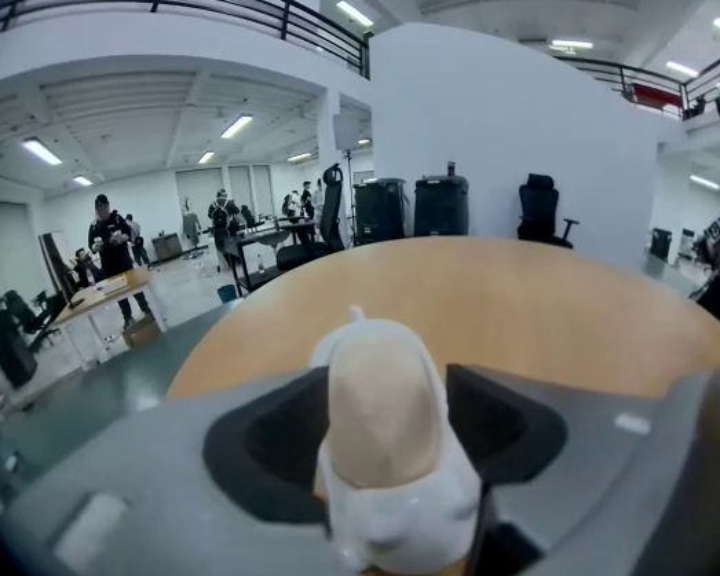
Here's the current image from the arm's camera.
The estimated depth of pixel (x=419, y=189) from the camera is 1.8 metres.
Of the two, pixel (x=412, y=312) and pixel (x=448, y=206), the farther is pixel (x=448, y=206).
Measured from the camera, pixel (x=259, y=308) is 0.3 metres away.
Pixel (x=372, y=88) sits 2.1 metres from the camera.
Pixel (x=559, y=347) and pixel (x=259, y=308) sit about 0.4 metres from each other.
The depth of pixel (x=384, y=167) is 2.6 metres.
